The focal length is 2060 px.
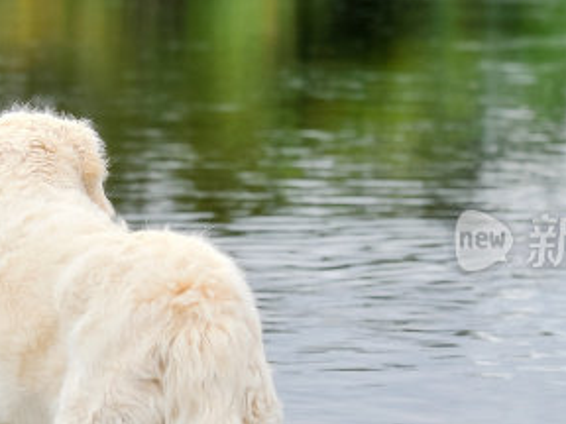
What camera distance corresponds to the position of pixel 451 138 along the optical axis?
22.2 metres

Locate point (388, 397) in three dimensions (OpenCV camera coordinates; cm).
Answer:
(50, 88, 983)

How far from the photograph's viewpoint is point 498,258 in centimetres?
1426

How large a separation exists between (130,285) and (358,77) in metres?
24.4

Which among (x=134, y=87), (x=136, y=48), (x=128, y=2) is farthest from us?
(x=128, y=2)

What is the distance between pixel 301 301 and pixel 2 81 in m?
15.8

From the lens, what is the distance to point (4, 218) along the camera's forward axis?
24.8ft

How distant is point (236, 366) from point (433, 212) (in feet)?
33.2

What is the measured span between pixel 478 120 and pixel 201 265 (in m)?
18.1

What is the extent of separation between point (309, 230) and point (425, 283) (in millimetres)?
2156

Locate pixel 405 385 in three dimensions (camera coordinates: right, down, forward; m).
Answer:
(0.60, 0.85, 10.10)

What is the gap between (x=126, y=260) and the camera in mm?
6663

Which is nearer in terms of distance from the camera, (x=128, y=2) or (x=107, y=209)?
(x=107, y=209)

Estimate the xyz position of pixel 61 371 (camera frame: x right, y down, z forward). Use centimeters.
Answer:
(-73, 53, 681)

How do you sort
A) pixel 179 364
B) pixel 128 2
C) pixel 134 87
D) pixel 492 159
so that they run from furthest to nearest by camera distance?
pixel 128 2 → pixel 134 87 → pixel 492 159 → pixel 179 364

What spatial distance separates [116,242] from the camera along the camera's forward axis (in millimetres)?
6899

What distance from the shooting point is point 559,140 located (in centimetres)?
2232

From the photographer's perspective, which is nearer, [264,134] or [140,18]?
[264,134]

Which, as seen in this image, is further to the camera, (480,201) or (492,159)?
(492,159)

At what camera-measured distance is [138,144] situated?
20385 millimetres

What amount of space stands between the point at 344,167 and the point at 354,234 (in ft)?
14.0

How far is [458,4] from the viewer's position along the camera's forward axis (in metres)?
61.1

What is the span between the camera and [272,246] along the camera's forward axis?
14288 millimetres
